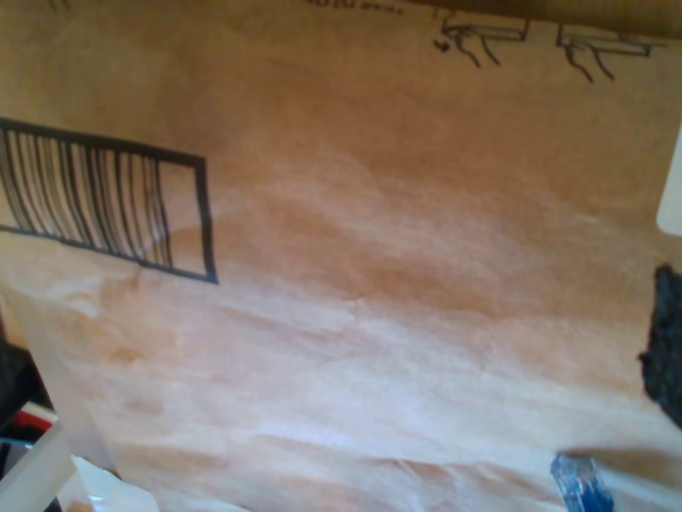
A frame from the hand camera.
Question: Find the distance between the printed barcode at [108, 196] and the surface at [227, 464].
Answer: ~154mm

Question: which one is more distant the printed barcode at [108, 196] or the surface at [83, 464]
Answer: the surface at [83, 464]

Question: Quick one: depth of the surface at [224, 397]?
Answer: ~246mm

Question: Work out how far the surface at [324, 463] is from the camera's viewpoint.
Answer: ~260mm

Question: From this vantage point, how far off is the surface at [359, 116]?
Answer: ~143mm

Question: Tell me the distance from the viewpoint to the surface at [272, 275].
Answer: ~179mm

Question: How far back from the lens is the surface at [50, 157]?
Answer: ~185mm

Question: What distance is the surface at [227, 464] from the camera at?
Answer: ~292mm

